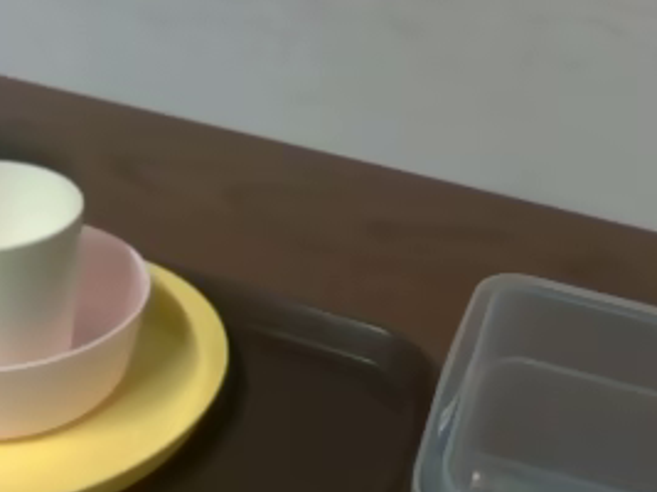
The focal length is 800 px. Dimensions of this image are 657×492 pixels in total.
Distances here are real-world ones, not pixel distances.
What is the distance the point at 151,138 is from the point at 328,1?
0.17m

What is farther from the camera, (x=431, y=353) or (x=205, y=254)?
(x=205, y=254)

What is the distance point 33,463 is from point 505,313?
7.43 inches

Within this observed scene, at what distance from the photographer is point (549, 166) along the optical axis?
58.2cm

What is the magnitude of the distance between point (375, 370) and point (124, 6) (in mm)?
397

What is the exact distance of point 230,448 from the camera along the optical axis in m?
0.33

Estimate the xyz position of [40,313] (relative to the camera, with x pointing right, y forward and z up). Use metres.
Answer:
(-0.105, 0.301, -0.025)

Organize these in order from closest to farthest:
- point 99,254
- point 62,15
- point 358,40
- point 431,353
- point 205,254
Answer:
point 99,254 → point 431,353 → point 205,254 → point 358,40 → point 62,15

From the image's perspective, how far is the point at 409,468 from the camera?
1.057 feet

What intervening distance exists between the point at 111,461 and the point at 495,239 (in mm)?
306

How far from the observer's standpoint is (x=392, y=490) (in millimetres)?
316

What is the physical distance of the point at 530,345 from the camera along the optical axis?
292mm

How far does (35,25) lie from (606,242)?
48.3 centimetres

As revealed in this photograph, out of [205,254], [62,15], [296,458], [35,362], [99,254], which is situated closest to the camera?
[35,362]

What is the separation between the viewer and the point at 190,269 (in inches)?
17.42

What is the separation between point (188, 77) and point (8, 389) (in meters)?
0.40

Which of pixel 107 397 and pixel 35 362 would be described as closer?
pixel 35 362

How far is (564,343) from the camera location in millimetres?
288

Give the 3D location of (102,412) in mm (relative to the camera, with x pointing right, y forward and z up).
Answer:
(-94, 339, -70)

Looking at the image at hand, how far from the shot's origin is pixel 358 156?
62.9 centimetres

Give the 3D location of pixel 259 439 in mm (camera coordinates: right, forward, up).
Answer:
(-28, 339, -82)

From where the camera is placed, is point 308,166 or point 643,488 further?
point 308,166

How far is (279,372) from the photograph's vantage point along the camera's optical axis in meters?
0.38
